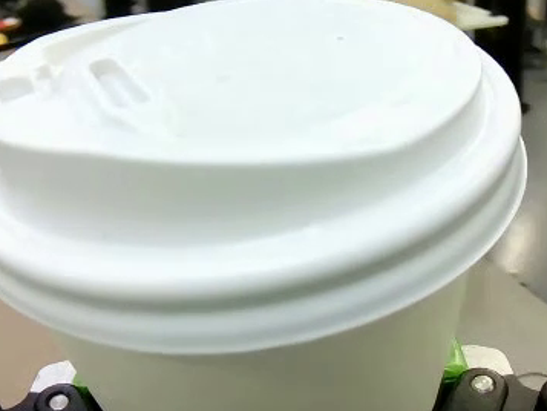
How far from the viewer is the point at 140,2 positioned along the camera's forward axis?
4.365 meters

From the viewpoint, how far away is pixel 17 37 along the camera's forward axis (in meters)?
1.811

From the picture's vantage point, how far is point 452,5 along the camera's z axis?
1.864 m

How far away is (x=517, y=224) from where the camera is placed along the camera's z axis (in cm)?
229.7

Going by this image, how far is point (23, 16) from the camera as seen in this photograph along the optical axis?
1.834 m
